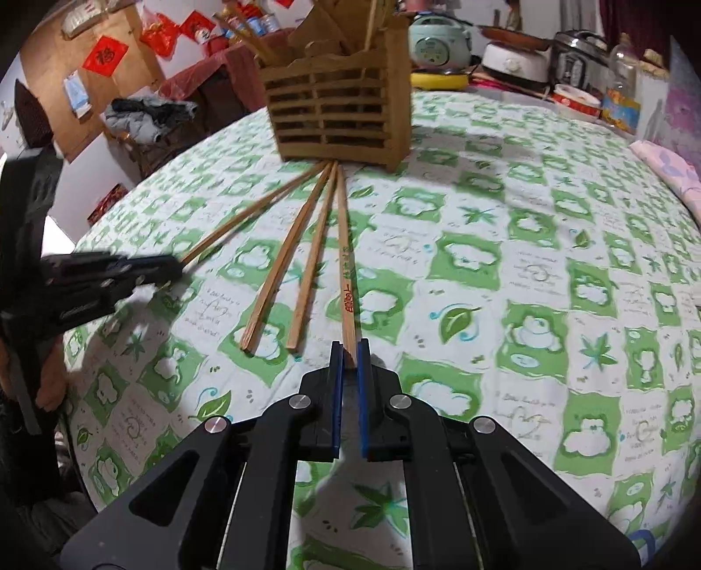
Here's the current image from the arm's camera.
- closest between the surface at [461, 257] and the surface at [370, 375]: The surface at [370, 375]
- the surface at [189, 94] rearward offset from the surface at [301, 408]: 1.257 meters
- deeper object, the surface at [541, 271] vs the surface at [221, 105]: The surface at [221, 105]
